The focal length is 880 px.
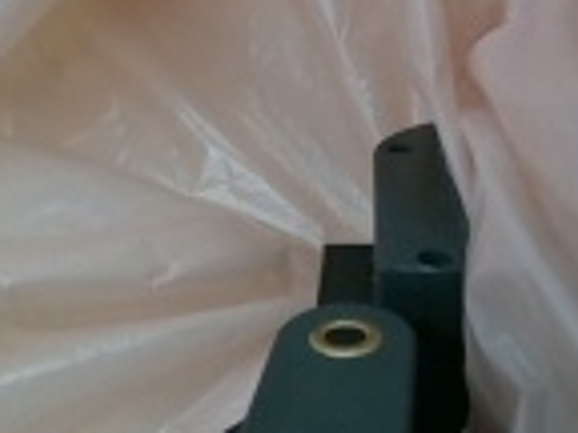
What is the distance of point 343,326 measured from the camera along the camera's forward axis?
7.7cm

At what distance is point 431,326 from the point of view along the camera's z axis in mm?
83

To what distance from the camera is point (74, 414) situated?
17.8cm

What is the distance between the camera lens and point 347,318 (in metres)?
0.077

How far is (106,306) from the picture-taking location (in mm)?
184

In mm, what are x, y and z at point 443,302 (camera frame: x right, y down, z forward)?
(15, 8, 82)

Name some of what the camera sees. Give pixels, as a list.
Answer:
- pink bag [34,62]

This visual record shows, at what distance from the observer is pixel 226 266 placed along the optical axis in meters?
0.183

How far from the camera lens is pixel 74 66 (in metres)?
0.201

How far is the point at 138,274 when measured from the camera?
18.4 centimetres
